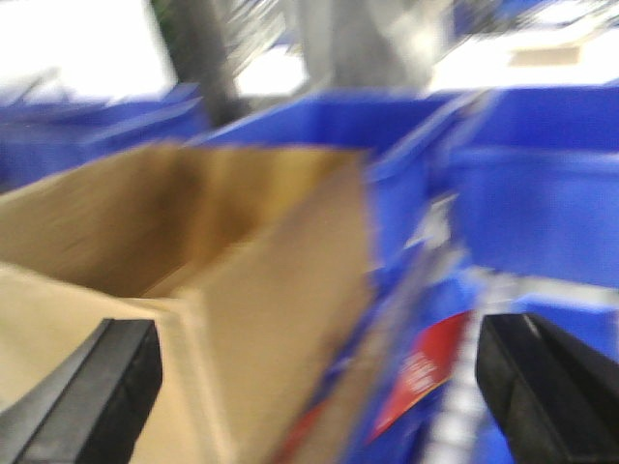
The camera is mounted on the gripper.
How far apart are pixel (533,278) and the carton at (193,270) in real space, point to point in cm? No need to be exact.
44 centimeters
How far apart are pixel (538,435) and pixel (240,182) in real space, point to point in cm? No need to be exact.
52 centimeters
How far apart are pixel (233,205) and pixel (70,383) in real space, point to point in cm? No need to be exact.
52 centimeters
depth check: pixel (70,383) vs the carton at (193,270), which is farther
the carton at (193,270)
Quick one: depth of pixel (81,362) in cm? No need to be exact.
9 centimeters
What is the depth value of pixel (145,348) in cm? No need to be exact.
10 centimeters
